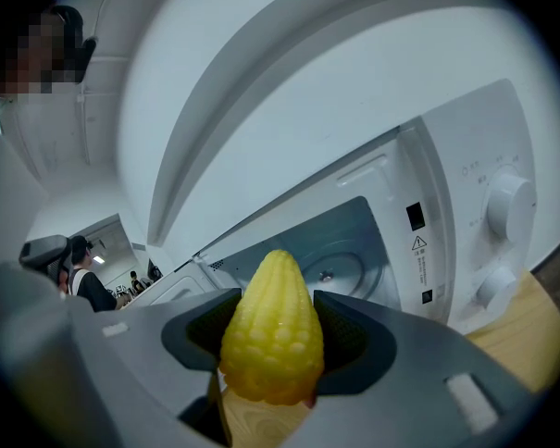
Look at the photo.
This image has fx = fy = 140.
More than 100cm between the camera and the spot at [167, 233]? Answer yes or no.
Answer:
Yes
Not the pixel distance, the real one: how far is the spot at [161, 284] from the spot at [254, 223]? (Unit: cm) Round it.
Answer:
20cm
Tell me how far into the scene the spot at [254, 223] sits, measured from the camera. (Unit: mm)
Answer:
156mm
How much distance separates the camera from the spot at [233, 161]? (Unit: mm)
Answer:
577mm
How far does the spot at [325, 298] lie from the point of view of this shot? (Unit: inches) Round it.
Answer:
3in
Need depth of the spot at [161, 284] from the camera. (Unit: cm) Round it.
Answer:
18cm
